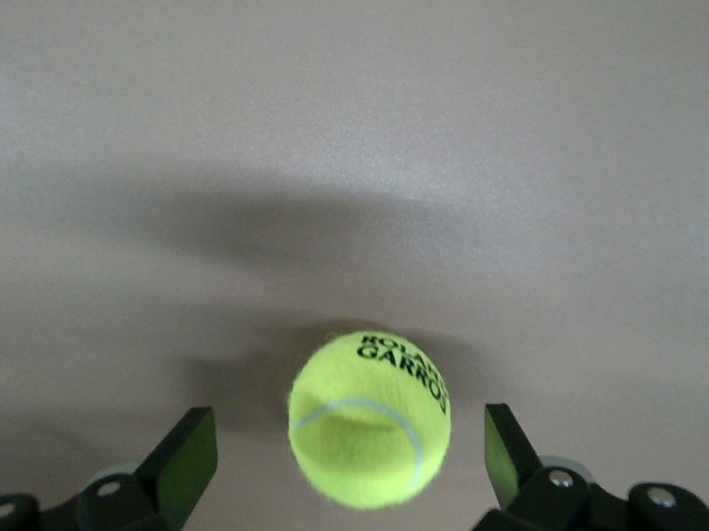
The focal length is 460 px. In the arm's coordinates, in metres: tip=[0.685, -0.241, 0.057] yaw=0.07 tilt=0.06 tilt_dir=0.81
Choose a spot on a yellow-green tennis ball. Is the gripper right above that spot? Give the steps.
Yellow-green tennis ball: pixel (370, 417)
Spot straight below the gripper: (350, 413)
Error right in the image ≈ 0.007 m
Error up in the image ≈ -0.001 m
Image right, in the arm's axes = (cos(yaw), sin(yaw)) = (cos(0.07), sin(0.07)) = (0.998, 0.070)
Image up, in the arm's axes = (-sin(yaw), cos(yaw)) = (-0.070, 0.998)
Move = error right × image right + error up × image up = 0.007 × (0.998, 0.070) + (-0.001) × (-0.070, 0.998) = (0.007, -0.001) m
New position = tip + move = (0.685, -0.241) + (0.007, -0.001) = (0.692, -0.242) m
Length of the move = √(0.007² + (-0.001)²) = 0.007 m
Lined up (within 0.02 m)? 0.007 < 0.02, so yes
